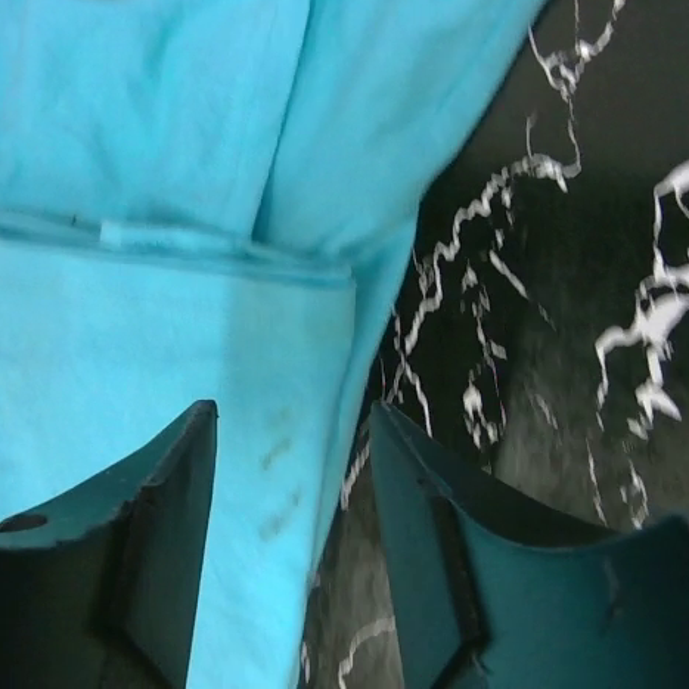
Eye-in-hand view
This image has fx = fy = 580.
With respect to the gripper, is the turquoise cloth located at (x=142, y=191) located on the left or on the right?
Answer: left
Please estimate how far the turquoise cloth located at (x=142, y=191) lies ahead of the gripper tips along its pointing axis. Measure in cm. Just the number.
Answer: 9.7
